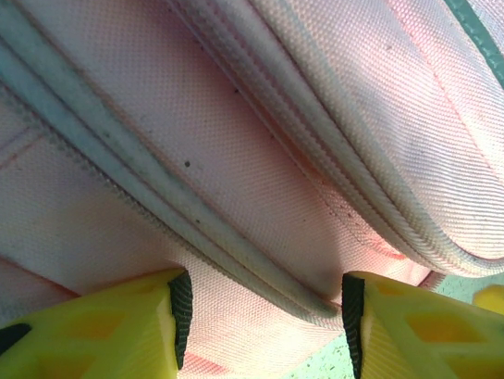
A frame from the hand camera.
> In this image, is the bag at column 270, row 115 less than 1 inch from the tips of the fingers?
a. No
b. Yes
a
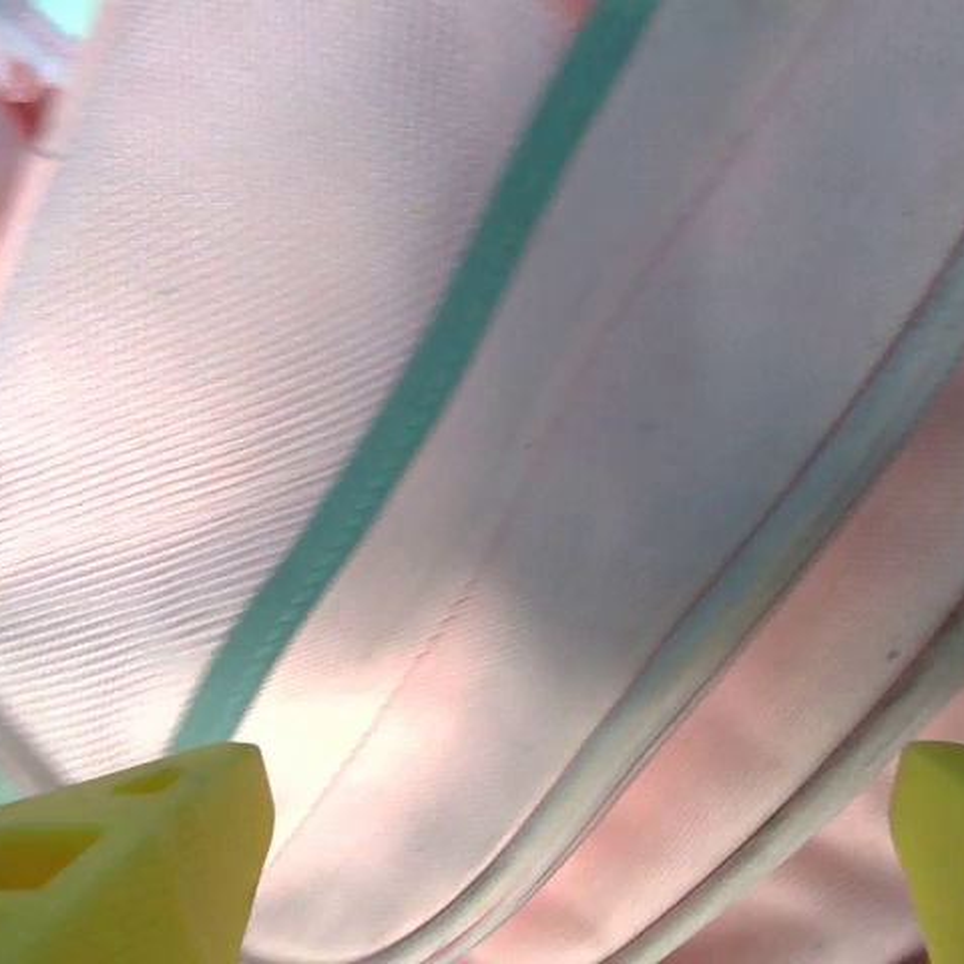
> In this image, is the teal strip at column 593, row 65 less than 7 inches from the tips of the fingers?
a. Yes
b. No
a
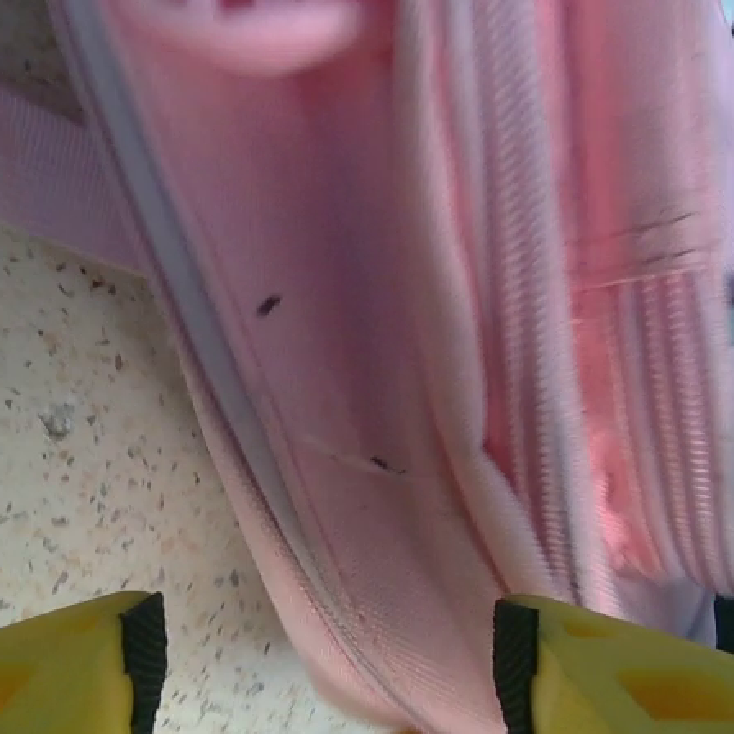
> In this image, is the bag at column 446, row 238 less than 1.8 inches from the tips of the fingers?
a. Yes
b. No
b
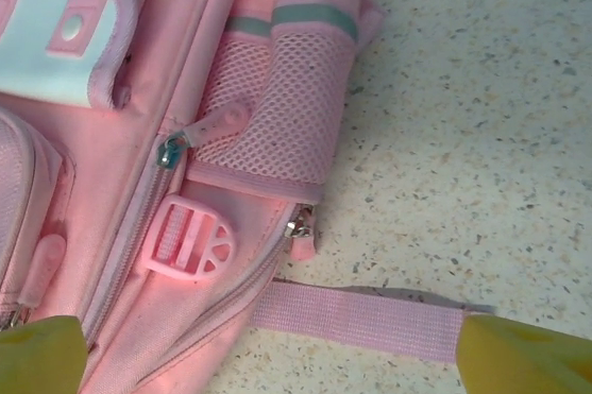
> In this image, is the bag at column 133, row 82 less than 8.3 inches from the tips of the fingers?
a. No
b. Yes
b
